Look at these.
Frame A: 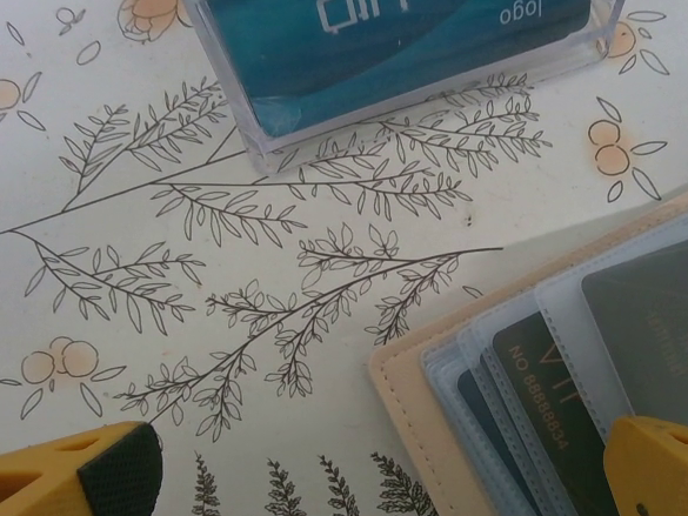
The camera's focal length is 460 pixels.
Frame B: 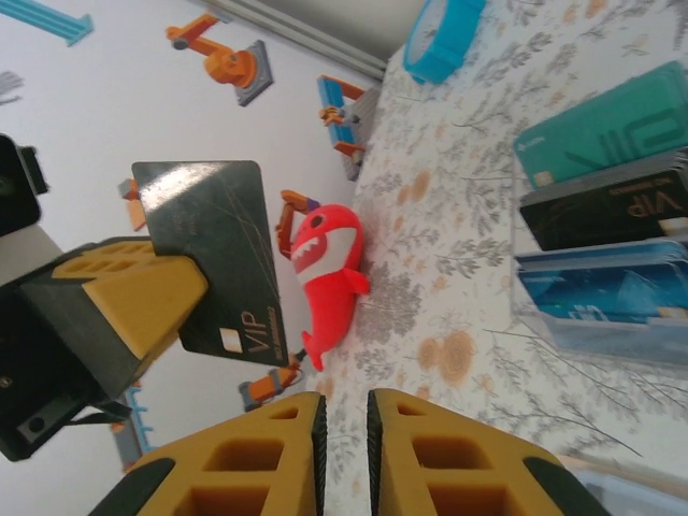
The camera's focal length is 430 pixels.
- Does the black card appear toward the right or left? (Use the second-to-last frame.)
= right
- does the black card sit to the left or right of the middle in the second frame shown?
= left
